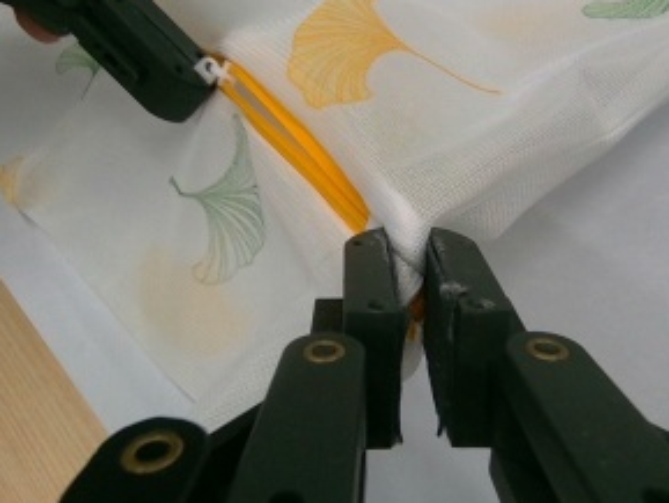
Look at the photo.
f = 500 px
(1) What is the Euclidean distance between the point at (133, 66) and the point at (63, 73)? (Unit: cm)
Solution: 11.9
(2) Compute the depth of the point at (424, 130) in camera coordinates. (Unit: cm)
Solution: 13.6
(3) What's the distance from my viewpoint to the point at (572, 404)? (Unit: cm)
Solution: 5.8
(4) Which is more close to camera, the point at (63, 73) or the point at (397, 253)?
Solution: point at (397, 253)
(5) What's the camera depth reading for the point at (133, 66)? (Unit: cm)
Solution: 16.4
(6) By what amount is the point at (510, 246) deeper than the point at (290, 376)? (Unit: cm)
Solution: 9.1
